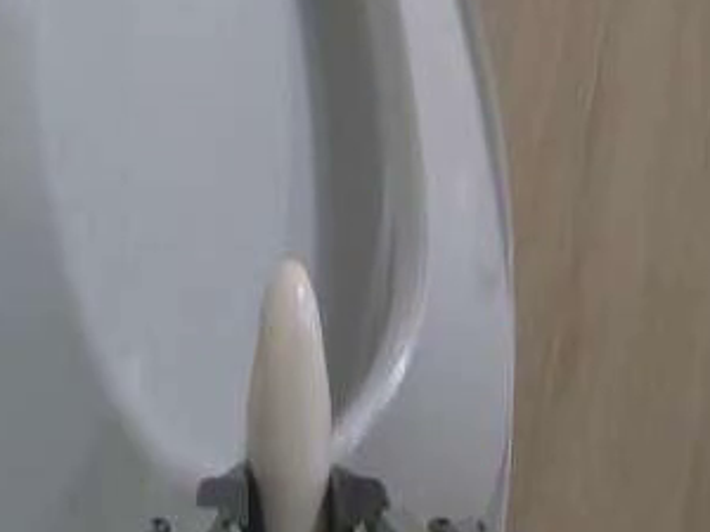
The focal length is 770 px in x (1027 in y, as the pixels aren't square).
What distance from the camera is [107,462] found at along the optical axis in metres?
0.23

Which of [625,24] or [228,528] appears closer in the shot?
[228,528]

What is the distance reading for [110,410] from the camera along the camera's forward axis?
225 mm

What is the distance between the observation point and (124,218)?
31.3 centimetres

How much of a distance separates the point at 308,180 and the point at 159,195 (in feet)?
0.33

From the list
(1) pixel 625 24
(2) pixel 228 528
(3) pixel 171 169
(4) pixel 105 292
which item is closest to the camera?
(2) pixel 228 528

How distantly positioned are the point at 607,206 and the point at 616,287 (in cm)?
6.3

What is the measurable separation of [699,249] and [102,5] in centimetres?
55.0

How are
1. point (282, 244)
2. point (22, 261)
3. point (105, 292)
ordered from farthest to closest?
point (282, 244)
point (105, 292)
point (22, 261)

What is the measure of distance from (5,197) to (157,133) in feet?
0.46

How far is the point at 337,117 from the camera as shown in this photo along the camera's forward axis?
408 millimetres

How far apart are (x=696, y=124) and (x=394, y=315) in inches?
19.13

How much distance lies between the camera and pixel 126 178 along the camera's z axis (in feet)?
1.03

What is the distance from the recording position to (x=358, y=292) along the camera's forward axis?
38.8cm

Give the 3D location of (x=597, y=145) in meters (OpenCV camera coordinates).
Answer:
(0.230, -0.088, 0.774)

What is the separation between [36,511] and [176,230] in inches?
5.43

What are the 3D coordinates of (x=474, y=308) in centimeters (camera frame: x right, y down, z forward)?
(5.5, 1.5, 37.6)

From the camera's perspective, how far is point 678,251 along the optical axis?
0.70 m

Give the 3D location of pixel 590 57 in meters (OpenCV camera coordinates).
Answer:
(0.235, -0.159, 0.810)

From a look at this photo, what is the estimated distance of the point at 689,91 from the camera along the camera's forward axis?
737mm

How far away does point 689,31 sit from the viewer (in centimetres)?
75.5

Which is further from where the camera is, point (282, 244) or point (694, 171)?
point (694, 171)
